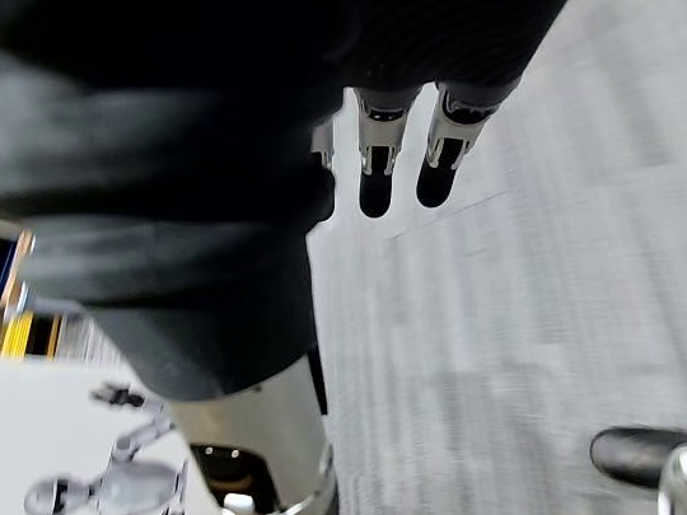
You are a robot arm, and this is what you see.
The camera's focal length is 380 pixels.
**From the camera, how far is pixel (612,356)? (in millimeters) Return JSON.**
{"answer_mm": 465}

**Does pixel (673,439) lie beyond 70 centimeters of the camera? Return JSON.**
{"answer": false}

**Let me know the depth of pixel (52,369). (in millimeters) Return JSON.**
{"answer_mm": 700}

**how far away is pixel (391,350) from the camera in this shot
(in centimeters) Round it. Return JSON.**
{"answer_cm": 72}

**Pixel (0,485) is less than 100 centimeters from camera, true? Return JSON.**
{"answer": true}

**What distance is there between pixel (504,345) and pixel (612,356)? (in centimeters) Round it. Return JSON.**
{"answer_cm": 14}

